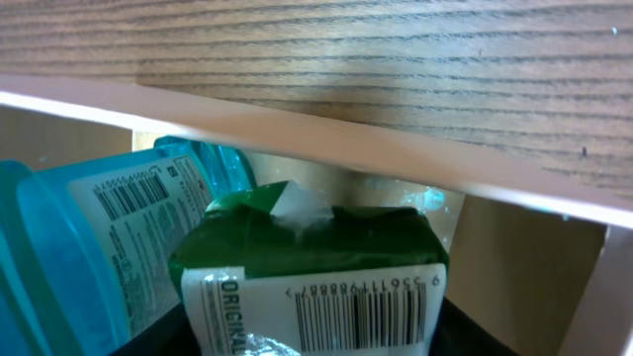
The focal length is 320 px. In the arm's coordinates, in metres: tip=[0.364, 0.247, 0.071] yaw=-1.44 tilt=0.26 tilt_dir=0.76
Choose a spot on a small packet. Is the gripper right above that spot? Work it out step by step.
Small packet: at (309, 278)
Going straight down, the gripper lands at: (336, 211)
Error right in the picture ≈ 0.004 m
Error up in the picture ≈ 0.022 m (measured parallel to the ground, though from here the point appears below the landing spot)
Picture right, in the arm's axes = (cos(yaw), sin(yaw)) = (cos(-1.44), sin(-1.44)) = (0.130, -0.991)
Picture up, in the arm's axes = (-sin(yaw), cos(yaw)) = (0.991, 0.130)
Move = error right × picture right + error up × picture up = 0.004 × (0.130, -0.991) + 0.022 × (0.991, 0.130) = (0.022, -0.001) m
Target = tip + move = (0.364, 0.247) + (0.022, -0.001) = (0.386, 0.246) m
Length of the move = √(0.022² + (-0.001)²) = 0.022 m
Lined up (within 0.02 m)? 0.022 ≥ 0.02, so no
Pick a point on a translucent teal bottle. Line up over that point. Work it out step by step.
Translucent teal bottle: at (100, 216)
Going straight down, the gripper lands at: (336, 211)
Error right in the picture ≈ -0.057 m
Error up in the picture ≈ 0.025 m
Picture right, in the arm's axes = (cos(yaw), sin(yaw)) = (cos(-1.44), sin(-1.44)) = (0.130, -0.991)
Picture up, in the arm's axes = (-sin(yaw), cos(yaw)) = (0.991, 0.130)
Move = error right × picture right + error up × picture up = -0.057 × (0.130, -0.991) + 0.025 × (0.991, 0.130) = (0.017, 0.060) m
Target = tip + move = (0.364, 0.247) + (0.017, 0.060) = (0.381, 0.307) m
Length of the move = √(0.017² + 0.060²) = 0.062 m
Lined up before the move (within 0.02 m)? 0.062 ≥ 0.02, so no
